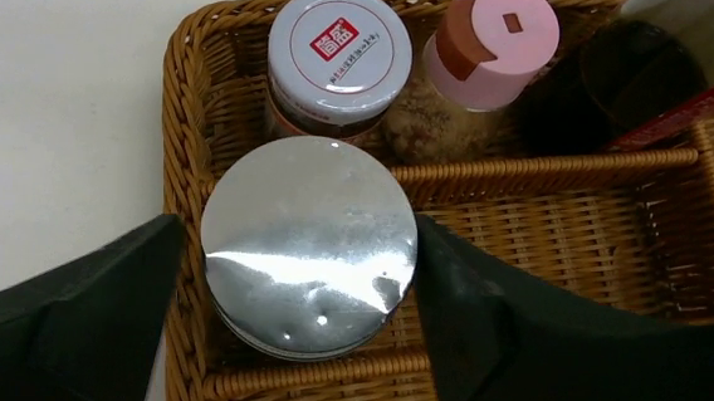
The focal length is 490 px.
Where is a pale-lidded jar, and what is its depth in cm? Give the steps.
Pixel: (336, 52)
Edge pixels: (269, 62), (409, 66)
Size in pixels = √((409 - 269)² + (66 - 62)²) = 140 px
Physical size ≈ 6.0 cm
Distance from the camera = focal length × physical size / size in pixels = 490 × 6.0 / 140 = 21.0 cm
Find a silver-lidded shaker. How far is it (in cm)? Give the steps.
Pixel: (318, 190)
Edge pixels: (298, 136), (322, 358)
Size in pixels = √((322 - 298)² + (358 - 136)²) = 223 px
Physical size ≈ 5.8 cm
Distance from the camera = focal length × physical size / size in pixels = 490 × 5.8 / 223 = 12.7 cm
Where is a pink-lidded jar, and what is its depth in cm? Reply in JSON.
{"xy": [495, 39], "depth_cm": 19.7}
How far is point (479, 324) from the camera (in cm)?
8.9
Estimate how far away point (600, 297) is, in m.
0.275
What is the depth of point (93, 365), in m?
0.093
